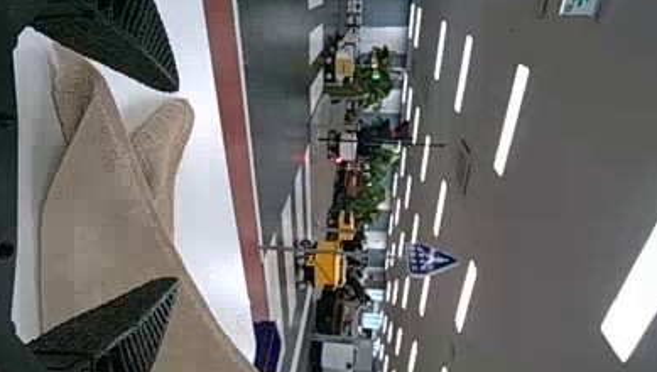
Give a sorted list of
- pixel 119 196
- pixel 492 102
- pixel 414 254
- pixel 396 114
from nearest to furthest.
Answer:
1. pixel 119 196
2. pixel 414 254
3. pixel 492 102
4. pixel 396 114

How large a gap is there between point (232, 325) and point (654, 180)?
8.371 feet

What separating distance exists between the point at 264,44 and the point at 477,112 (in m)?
3.394

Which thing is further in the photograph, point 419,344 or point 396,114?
point 396,114

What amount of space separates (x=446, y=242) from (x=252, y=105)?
476.8 centimetres

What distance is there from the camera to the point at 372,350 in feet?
30.209

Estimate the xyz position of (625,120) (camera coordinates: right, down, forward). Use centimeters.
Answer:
(193.9, -42.5, 238.1)

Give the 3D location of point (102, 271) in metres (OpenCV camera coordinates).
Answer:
(-0.181, 0.068, 0.289)

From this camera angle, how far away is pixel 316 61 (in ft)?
23.747

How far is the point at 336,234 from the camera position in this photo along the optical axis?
939.8 cm

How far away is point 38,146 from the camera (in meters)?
0.274

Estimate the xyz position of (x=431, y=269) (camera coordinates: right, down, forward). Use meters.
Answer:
(0.968, 0.787, 3.452)

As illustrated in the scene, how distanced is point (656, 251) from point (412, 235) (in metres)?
7.390

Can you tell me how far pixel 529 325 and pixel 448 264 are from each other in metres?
1.000

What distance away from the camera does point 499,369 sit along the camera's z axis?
419.4 centimetres

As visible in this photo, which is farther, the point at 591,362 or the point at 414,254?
the point at 414,254

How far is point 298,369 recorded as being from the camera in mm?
7171

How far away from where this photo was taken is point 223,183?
2.146 ft

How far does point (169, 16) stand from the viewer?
0.445 meters

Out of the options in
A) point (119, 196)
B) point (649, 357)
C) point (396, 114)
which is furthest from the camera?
point (396, 114)

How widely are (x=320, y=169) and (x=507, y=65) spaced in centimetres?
462.6

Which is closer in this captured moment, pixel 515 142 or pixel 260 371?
pixel 260 371

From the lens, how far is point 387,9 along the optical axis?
11.312 meters
